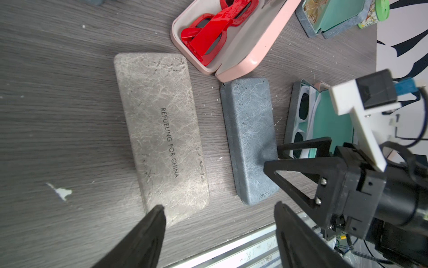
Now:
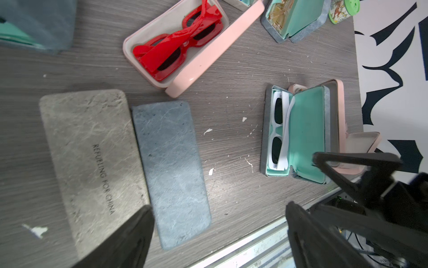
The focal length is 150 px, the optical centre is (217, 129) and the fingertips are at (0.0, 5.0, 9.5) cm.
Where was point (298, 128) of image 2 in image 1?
[321, 127]
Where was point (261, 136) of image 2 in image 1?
[284, 129]
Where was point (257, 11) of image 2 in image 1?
out of view
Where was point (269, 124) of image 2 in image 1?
[294, 118]
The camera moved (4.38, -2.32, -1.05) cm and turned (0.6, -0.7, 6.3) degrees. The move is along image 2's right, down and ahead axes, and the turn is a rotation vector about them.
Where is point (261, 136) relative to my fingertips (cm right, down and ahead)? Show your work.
Same point in image 1: (284, 129)
Lens distortion: small
Without the rotation = (284, 129) rotated by (-0.6, 0.7, -6.3) degrees = (286, 123)
Shift in x = 286 − 261 = 25 px
Pixels from centre = 286 − 217 = 69 px
Depth = (focal length × move right − pixels from centre × move ahead) ÷ shift = (150 × 4.38 − 69 × (-1.05)) ÷ 25 = (657 − (-72.45)) ÷ 25 = 729.45 ÷ 25 = 29.2 cm
Right of the camera = (x − centre x) × depth ÷ focal length = (261 − 217) × 29.2 ÷ 150 = 8.6 cm
Down from the camera = (y − centre y) × depth ÷ focal length = (136 − 129) × 29.2 ÷ 150 = 1.4 cm
From the fingertips = (right, down, depth) − fingertips = (8.6, 1.4, 29.2) − (0.0, 5.0, 9.5) = (8.6, -3.6, 19.7) cm
Between the fingers? no
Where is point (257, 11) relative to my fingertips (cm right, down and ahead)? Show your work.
Same point in image 1: out of view, so can't triangulate
Depth by eye ≈ 18.6 cm
Right of the camera ≈ 5.0 cm
Down from the camera ≈ -13.7 cm
From the fingertips = (right, down, depth) − fingertips = (5.0, -13.7, 18.6) − (0.0, 5.0, 9.5) = (5.0, -18.7, 9.1) cm
Between the fingers? no
